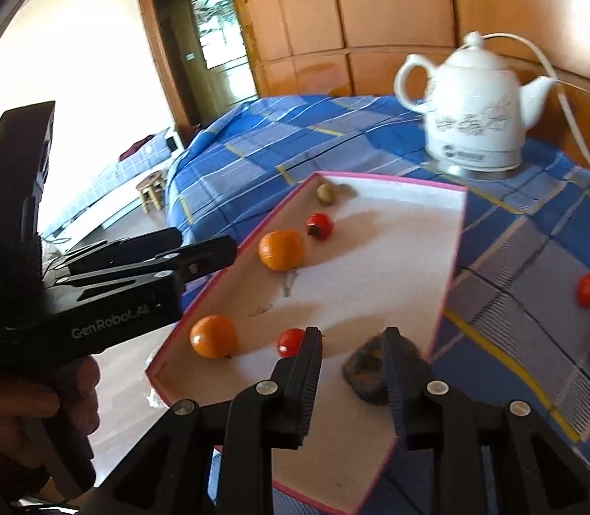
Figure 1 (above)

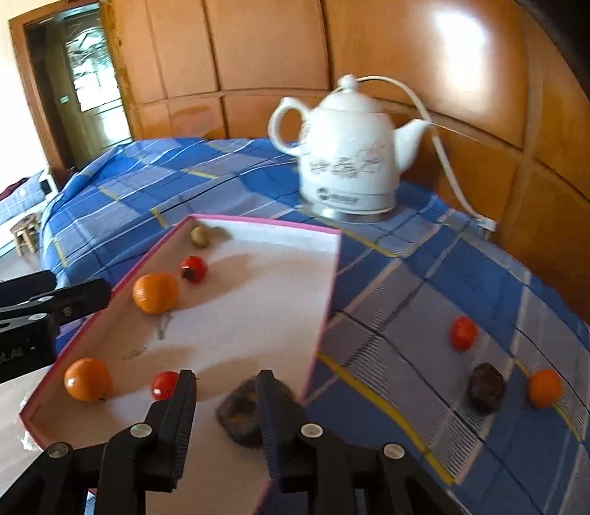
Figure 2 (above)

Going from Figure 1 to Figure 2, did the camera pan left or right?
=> Right
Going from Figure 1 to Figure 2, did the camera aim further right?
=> Yes
